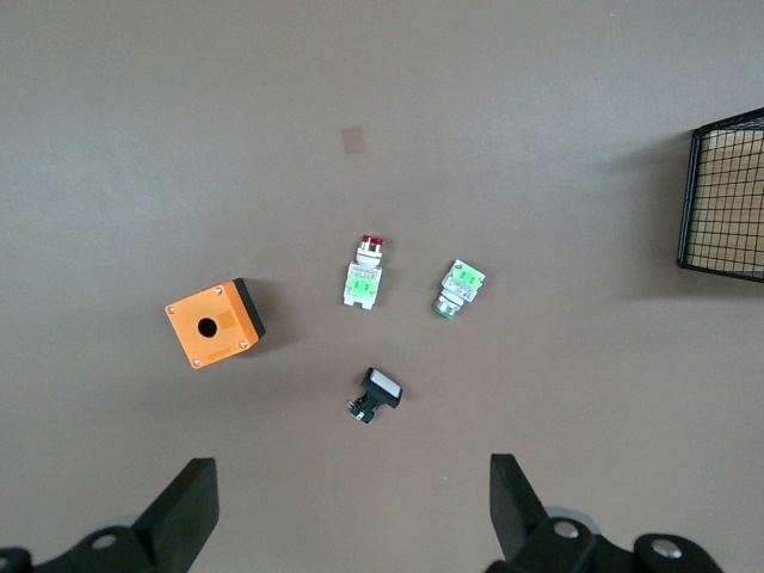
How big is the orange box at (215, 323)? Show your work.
Actual size ≈ 8.8 cm
Endpoints: (179, 338), (254, 308)
Apparent size = √((254 − 179)² + (338 − 308)²) = 81 px
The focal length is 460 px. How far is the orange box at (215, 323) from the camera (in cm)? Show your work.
Distance from the camera = focal length × actual size / apparent size = 460 × 8.8 / 81 = 50.0 cm
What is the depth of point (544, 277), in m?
0.55
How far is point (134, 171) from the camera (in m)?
0.54
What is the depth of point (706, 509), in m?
0.59
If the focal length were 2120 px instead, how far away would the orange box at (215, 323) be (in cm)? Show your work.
Distance from the camera = focal length × actual size / apparent size = 2120 × 8.8 / 81 = 230.3 cm
